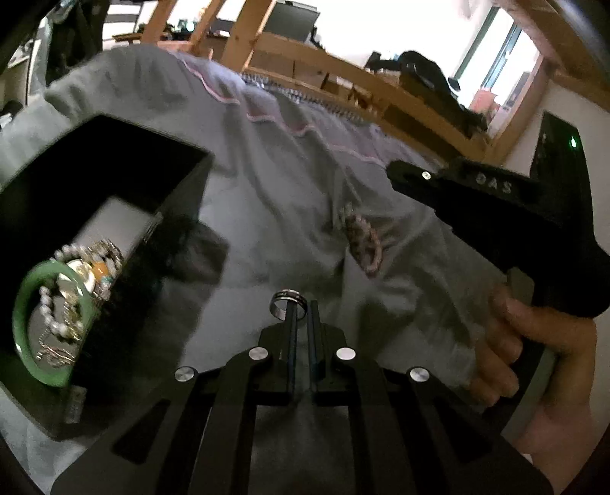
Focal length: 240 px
**depth of the bedspread located at (267, 182) relative to the black jewelry box located at (114, 213), how much more
I need it in centimeters. Round it.**
Something like 8 cm.

**depth of the spot at pixel (373, 243) relative to the spot at pixel (101, 256), how much more
I need it in centimeters. Round it.**
Something like 12 cm.

**depth of the spot at pixel (400, 186) relative to the spot at pixel (294, 338), how much more
I need it in centimeters. Round it.**
Something like 7 cm.

**depth of the spot at pixel (155, 110) relative to the spot at pixel (109, 315), how much more
I need it in centimeters. Round it.**
Something like 11 cm.

**What is the distance between the camera and the spot at pixel (232, 412), in centimeters? Round it.**
It's roughly 5 cm from the lens.

